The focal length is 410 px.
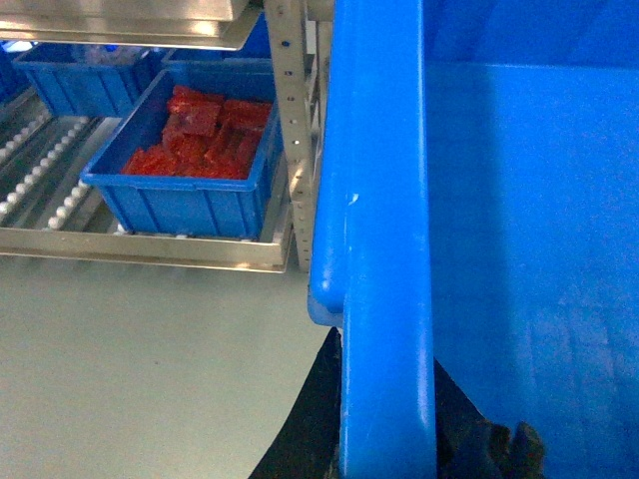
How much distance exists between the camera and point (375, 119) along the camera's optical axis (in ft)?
0.256

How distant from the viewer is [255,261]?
930mm

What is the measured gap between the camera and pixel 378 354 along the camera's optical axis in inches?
2.62

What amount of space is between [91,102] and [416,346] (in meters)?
1.380

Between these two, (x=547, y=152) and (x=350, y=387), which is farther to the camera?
(x=547, y=152)

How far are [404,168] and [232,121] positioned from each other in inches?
41.62

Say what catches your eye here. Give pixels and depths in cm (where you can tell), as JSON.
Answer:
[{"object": "blue box", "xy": [185, 205], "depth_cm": 85.7}, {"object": "rollers", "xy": [40, 170]}]

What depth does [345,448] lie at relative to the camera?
0.063m

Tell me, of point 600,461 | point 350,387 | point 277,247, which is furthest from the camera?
point 277,247

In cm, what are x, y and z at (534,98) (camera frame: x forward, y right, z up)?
(27.1, 14.0, 10.2)

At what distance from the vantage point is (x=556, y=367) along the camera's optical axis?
0.713 feet

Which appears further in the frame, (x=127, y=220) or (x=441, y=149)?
(x=127, y=220)

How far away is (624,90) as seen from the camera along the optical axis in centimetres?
27.4

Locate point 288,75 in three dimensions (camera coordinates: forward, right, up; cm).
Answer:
(66.5, -6.5, 28.6)

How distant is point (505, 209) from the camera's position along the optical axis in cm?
24.5

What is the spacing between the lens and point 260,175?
2.709 ft

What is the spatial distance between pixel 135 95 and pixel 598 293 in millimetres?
1250

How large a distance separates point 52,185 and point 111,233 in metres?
0.296
